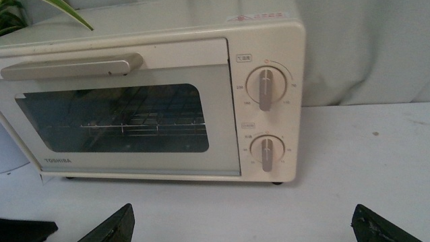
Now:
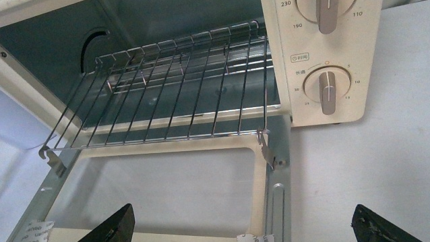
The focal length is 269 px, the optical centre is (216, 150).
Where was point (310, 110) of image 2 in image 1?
[255, 168]
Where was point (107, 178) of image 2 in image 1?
[69, 209]
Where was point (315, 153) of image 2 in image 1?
[258, 205]
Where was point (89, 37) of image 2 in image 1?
hidden
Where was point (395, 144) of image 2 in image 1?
[319, 205]
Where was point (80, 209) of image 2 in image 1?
hidden
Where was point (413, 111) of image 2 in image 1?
[334, 182]
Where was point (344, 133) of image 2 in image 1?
[282, 192]
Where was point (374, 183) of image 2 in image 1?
[300, 233]
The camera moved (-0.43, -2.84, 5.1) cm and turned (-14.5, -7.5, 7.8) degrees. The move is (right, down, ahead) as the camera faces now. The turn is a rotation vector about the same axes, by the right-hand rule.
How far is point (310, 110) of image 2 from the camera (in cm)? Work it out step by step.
Same point in image 1: (255, 168)
Lens distortion: small
Corrected for the turn = (255, 168) rotated by (14.5, 7.5, -7.8) degrees = (290, 91)
Parallax in x = 290 - 310 = -20 px
Pixels from centre = 290 - 216 = 74 px
Depth = (focal length · move right - pixels from centre · move ahead) / parallax = (269 · (-0.43) - 74 · 5.1) / (-20) = (-115.67 - 377.4) / (-20) = -493.07 / (-20) = 24.7 cm
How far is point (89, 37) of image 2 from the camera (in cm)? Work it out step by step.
Same point in image 1: hidden, so can't triangulate
Depth ≈ 37.0 cm
